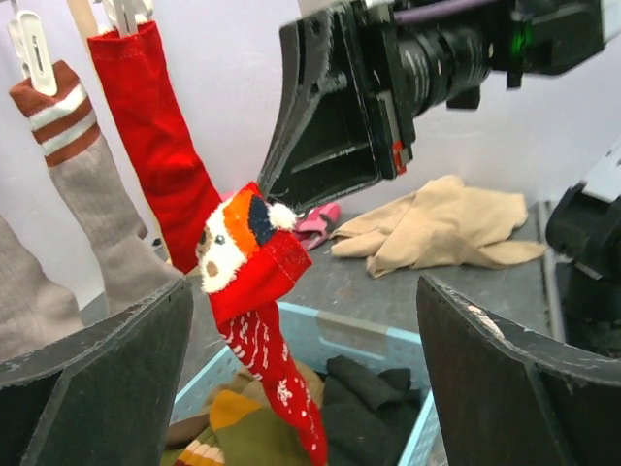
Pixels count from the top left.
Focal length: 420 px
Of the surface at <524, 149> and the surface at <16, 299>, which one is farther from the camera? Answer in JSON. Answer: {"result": "surface at <524, 149>"}
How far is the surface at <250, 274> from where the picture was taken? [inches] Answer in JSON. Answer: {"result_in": 7.5}
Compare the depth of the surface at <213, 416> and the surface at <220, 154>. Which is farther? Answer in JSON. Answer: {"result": "surface at <220, 154>"}
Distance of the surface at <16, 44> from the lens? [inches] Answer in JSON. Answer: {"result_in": 11.5}
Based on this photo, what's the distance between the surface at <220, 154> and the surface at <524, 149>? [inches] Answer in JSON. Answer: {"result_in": 24.4}
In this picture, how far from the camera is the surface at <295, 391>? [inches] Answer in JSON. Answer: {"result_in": 9.8}
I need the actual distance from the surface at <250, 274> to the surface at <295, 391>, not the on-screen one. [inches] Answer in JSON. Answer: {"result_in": 3.8}
